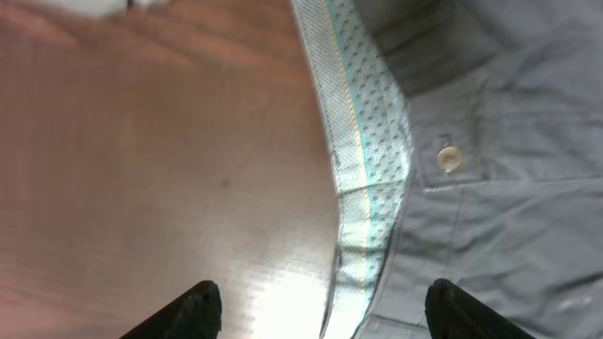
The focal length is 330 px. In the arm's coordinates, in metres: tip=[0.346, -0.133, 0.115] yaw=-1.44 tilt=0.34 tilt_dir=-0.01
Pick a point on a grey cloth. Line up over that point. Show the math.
Grey cloth: pixel (517, 70)
Going straight down, the gripper lands at: (313, 209)
Error right in the image ≈ 0.129 m
Error up in the image ≈ 0.092 m
Image right, in the arm's axes = (cos(yaw), sin(yaw)) = (cos(-1.44), sin(-1.44)) = (0.130, -0.991)
Image up, in the arm's axes = (-sin(yaw), cos(yaw)) = (0.991, 0.130)
Move = error right × image right + error up × image up = 0.129 × (0.130, -0.991) + 0.092 × (0.991, 0.130) = (0.108, -0.116) m
Target = tip + move = (0.346, -0.133) + (0.108, -0.116) = (0.454, -0.249) m
Length of the move = √(0.108² + (-0.116)²) = 0.158 m
Lined up to begin with (within 0.02 m)? 0.158 ≥ 0.02, so no
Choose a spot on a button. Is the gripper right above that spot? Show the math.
Button: pixel (446, 164)
Going straight down, the gripper lands at: (313, 209)
Error right in the image ≈ 0.085 m
Error up in the image ≈ 0.032 m
Image right, in the arm's axes = (cos(yaw), sin(yaw)) = (cos(-1.44), sin(-1.44)) = (0.130, -0.991)
Image up, in the arm's axes = (-sin(yaw), cos(yaw)) = (0.991, 0.130)
Move = error right × image right + error up × image up = 0.085 × (0.130, -0.991) + 0.032 × (0.991, 0.130) = (0.043, -0.080) m
Target = tip + move = (0.346, -0.133) + (0.043, -0.080) = (0.389, -0.213) m
Length of the move = √(0.043² + (-0.080)²) = 0.091 m
Lined up (within 0.02 m)? 0.091 ≥ 0.02, so no
